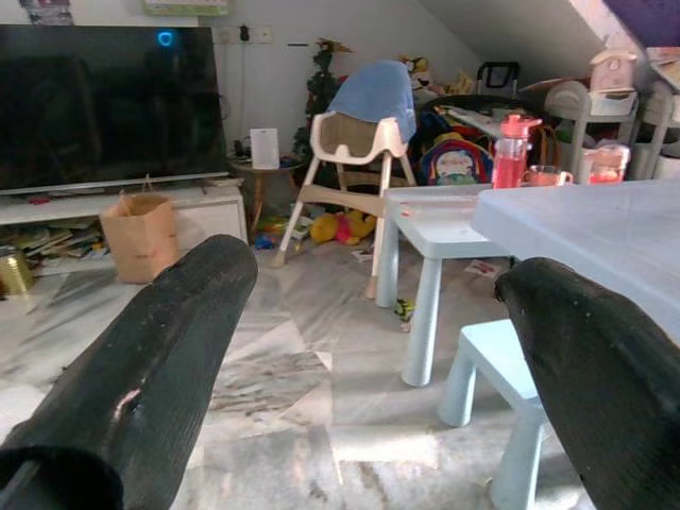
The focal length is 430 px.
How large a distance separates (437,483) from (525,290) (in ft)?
3.39

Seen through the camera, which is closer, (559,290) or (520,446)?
(559,290)

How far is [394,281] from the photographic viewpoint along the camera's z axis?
157.3 cm

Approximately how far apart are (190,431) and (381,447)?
3.599 ft

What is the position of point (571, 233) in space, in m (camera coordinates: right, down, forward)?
(0.245, -0.019, 0.454)

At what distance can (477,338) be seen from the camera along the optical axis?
100.5cm

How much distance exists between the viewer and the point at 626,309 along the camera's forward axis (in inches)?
2.81

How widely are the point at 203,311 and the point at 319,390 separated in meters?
1.23

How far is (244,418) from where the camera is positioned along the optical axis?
1.15 m

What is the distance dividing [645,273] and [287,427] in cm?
95.6

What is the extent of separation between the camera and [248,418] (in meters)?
1.15

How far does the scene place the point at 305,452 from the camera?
105.1 centimetres

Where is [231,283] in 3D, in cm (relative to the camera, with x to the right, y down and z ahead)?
(-2.2, 0.7, 9.0)

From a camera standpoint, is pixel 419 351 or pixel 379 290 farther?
pixel 379 290

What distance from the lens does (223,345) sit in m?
0.09

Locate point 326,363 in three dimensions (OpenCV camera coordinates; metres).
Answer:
(-0.040, 0.352, 1.345)

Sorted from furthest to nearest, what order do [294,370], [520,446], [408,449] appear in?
1. [294,370]
2. [408,449]
3. [520,446]

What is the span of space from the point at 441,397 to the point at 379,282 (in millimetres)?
500

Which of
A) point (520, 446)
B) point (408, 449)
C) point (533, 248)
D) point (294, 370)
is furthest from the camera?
point (294, 370)

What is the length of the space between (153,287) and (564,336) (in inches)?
2.91

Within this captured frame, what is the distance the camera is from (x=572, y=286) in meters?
0.08

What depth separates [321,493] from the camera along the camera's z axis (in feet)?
3.13
